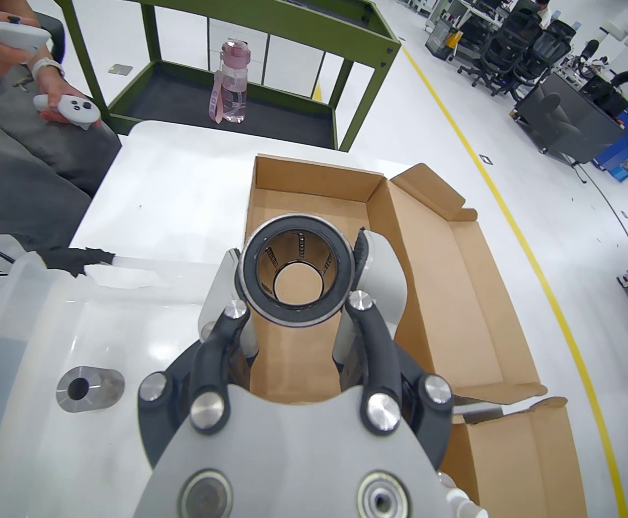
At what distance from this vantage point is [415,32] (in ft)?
11.89

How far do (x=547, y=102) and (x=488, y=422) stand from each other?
11.169 ft

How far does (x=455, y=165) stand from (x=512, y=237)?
2.194 feet

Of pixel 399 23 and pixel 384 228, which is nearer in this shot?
pixel 384 228

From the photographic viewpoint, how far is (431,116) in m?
2.08

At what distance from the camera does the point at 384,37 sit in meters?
0.43

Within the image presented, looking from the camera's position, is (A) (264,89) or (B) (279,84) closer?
(A) (264,89)

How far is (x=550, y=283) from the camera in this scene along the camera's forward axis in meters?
1.36

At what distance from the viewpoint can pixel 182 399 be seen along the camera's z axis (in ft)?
0.23

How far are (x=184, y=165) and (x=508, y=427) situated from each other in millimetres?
599

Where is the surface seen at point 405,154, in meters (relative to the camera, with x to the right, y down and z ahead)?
(0.711, -0.686, 1.666)

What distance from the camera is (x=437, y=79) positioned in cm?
263.6

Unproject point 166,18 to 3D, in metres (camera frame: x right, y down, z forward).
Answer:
(-1.245, -2.040, 1.893)

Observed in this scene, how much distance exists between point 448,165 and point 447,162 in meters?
0.04

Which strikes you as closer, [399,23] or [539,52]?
[539,52]

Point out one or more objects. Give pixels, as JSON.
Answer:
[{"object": "black-rimmed hollow metal cylinder", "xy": [298, 313]}]

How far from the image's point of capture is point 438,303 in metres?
0.30

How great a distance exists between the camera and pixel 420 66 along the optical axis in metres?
2.72
